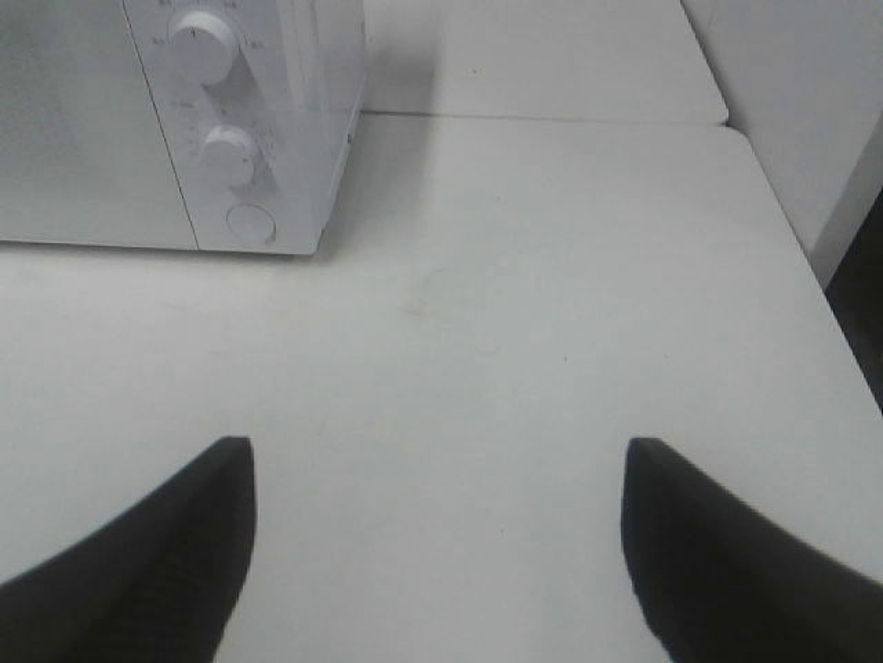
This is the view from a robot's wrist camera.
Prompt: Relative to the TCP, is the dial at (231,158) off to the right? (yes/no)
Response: no

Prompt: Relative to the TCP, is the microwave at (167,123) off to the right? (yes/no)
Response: no

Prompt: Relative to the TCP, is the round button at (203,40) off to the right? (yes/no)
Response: no

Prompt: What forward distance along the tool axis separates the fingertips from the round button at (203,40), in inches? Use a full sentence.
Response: Ignoring sideways offset, the round button at (203,40) is ahead of the fingertips along the gripper's pointing direction by 13.3 in.

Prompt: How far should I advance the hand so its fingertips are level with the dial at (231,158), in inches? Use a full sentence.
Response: Only counting the approach direction, the dial at (231,158) is forward of the fingertip plane by 14.6 in.

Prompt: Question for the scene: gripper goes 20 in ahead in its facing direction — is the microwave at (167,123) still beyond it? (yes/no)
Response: no

